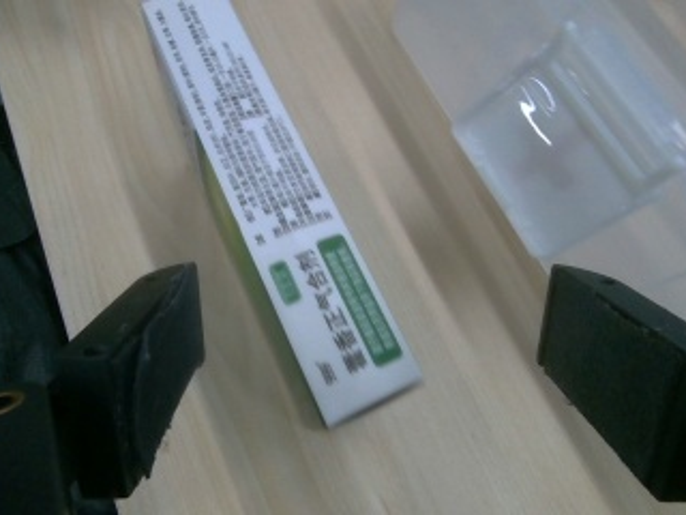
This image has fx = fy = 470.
**Please report the distance between the lens and point (x=181, y=361). Use inches.**
3.4 inches.

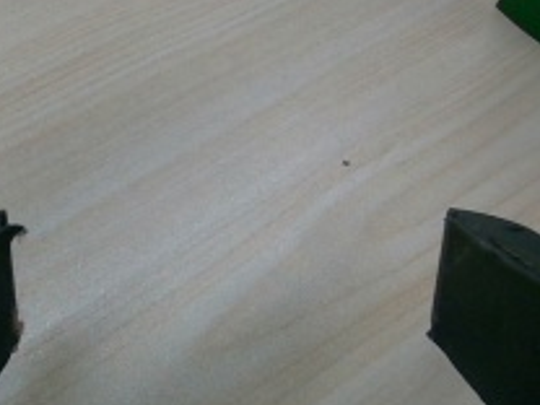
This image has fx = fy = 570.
**Please report the distance between the lens and point (x=232, y=258). Use inches.**
5.3 inches.

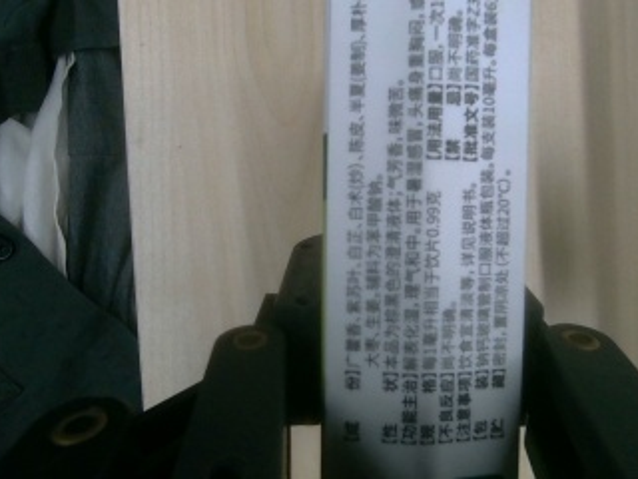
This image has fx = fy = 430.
**Please report the distance between the lens and point (x=206, y=192). Use inches.**
6.8 inches.

